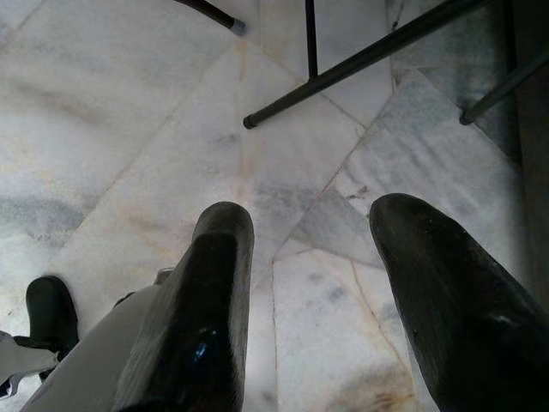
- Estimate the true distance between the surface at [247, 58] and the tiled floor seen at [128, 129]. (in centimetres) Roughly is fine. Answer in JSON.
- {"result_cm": 26}
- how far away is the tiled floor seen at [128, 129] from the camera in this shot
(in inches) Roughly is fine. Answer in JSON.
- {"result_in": 25}
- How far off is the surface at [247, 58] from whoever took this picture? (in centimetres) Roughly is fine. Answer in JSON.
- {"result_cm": 66}
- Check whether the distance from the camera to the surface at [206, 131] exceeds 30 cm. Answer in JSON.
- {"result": true}
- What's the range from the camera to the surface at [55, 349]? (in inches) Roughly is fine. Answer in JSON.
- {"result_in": 21}
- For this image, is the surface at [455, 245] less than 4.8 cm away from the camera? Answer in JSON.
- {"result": false}
